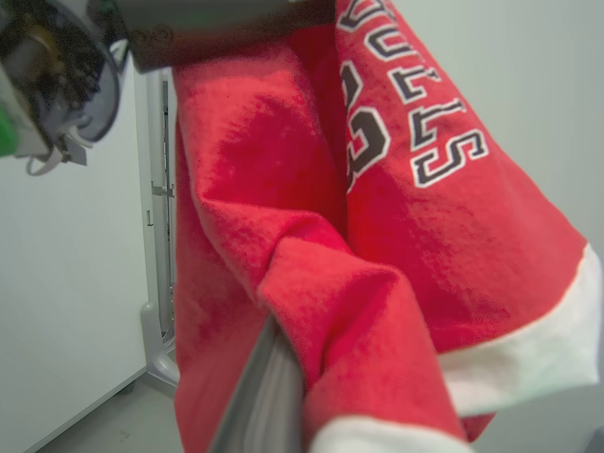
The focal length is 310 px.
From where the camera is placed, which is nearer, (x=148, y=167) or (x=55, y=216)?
(x=55, y=216)

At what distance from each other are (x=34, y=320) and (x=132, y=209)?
0.256 meters

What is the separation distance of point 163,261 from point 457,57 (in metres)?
0.793

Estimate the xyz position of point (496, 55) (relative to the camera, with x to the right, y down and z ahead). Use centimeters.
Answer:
(30.4, -26.7, 46.5)

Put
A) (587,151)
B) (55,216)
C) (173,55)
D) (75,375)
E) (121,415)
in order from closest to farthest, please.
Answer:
(173,55) < (587,151) < (55,216) < (75,375) < (121,415)

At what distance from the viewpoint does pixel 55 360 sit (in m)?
0.559

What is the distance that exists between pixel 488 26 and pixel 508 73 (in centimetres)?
7.8

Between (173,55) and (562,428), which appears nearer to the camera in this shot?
(173,55)

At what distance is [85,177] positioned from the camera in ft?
1.787

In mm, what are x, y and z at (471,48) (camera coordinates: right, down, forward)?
(270, -283, 475)

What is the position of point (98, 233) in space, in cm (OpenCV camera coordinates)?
(-39.0, 1.3, 58.9)

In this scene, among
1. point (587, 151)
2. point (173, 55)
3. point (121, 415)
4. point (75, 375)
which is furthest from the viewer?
point (121, 415)

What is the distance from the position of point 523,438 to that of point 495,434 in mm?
50

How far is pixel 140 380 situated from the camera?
2.730 feet

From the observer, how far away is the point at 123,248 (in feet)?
2.117

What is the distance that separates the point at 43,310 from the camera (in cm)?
52.5

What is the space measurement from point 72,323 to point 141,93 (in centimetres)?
46.8

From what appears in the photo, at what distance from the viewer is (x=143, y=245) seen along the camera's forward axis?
69.0cm

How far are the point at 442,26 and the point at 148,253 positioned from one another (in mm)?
728

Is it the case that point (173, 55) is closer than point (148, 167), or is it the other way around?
point (173, 55)

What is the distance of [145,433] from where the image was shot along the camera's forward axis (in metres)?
0.691

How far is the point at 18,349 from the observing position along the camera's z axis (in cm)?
50.0

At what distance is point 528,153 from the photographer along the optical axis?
481 millimetres
